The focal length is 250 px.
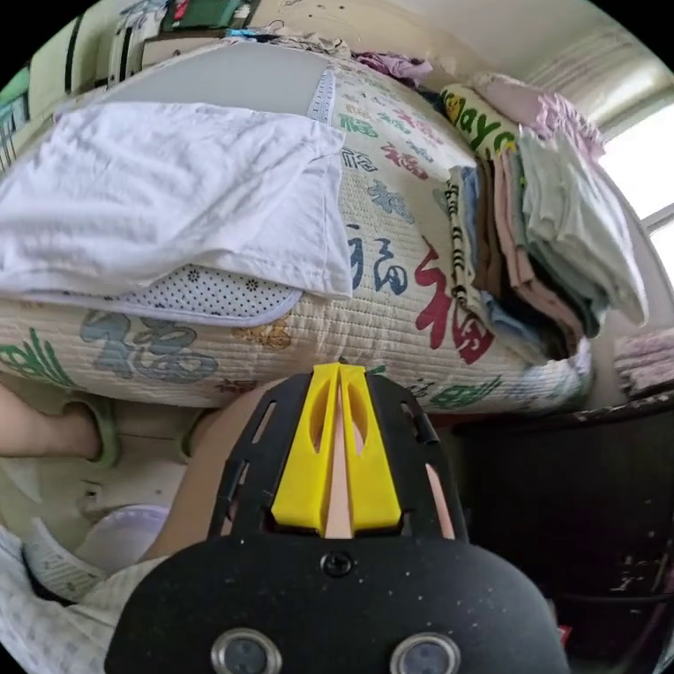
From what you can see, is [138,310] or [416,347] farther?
[416,347]

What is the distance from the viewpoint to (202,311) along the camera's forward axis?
26.6 centimetres

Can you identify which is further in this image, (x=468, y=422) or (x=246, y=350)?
(x=468, y=422)

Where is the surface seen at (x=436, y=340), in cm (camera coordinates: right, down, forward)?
(17.5, 0.2, 42.0)

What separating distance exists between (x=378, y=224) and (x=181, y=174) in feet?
1.081

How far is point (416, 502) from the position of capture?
56mm

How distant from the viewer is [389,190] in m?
0.492

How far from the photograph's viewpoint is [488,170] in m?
0.536

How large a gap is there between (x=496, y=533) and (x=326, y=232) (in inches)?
51.78

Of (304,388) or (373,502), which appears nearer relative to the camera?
(373,502)

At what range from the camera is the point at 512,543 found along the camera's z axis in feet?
2.154

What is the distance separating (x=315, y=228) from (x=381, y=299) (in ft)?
0.460

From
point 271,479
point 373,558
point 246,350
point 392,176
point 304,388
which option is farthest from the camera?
point 392,176

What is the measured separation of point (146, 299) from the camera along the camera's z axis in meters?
0.244

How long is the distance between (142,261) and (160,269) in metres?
0.022

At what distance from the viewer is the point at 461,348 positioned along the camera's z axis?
446 mm

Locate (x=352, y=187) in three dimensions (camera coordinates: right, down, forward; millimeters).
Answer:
(28, -296, 452)

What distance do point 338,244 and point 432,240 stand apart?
0.266m

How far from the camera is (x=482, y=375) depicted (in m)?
0.501

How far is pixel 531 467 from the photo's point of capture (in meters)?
0.746

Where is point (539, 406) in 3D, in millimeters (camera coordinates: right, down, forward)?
(842, 255, 798)

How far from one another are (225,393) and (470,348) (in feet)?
1.552

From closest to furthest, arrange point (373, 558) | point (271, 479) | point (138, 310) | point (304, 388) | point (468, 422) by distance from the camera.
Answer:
point (373, 558) < point (271, 479) < point (304, 388) < point (138, 310) < point (468, 422)
